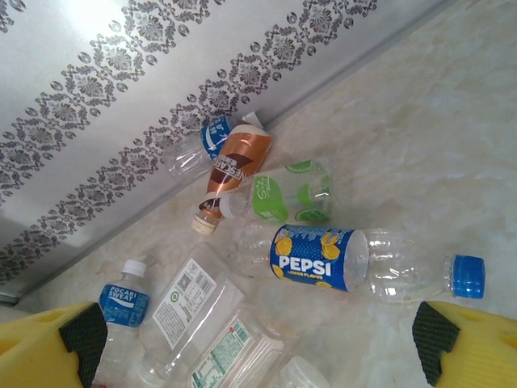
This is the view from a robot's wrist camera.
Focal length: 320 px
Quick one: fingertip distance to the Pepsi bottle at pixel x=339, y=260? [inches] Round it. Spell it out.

Seven inches

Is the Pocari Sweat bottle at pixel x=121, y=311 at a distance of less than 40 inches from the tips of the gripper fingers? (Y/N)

Y

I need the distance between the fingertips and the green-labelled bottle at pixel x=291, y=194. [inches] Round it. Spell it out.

Ten inches

